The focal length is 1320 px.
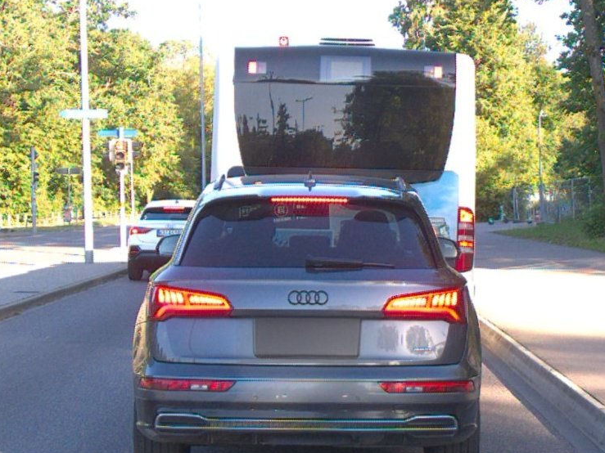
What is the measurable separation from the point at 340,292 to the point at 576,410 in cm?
357

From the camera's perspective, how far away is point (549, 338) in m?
12.9

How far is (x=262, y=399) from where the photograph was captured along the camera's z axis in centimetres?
648

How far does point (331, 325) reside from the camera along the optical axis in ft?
21.5

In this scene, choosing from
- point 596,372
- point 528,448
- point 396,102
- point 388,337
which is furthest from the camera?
point 396,102

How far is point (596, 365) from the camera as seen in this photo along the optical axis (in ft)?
35.6

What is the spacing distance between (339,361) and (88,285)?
58.2 feet

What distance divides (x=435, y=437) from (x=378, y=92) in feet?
20.3

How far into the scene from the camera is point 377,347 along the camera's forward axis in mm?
6568

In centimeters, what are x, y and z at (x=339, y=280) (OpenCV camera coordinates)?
(19, 25, 661)

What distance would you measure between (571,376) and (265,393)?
4.40 meters

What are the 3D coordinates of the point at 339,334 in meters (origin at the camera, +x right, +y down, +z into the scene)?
(0.19, 0.51, 6.58)

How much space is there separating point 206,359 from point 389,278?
0.98 m

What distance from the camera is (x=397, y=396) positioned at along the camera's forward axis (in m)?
6.52

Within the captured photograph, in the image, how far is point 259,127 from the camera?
1238 centimetres

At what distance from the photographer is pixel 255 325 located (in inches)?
261

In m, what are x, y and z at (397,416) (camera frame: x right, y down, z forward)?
(0.47, 0.90, 6.55)

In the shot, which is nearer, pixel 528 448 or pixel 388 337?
pixel 388 337

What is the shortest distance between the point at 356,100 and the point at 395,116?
0.40 metres

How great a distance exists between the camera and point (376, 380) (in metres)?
6.49

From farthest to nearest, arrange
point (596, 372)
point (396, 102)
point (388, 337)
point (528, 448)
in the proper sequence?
point (396, 102)
point (596, 372)
point (528, 448)
point (388, 337)

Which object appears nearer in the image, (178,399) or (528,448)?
(178,399)
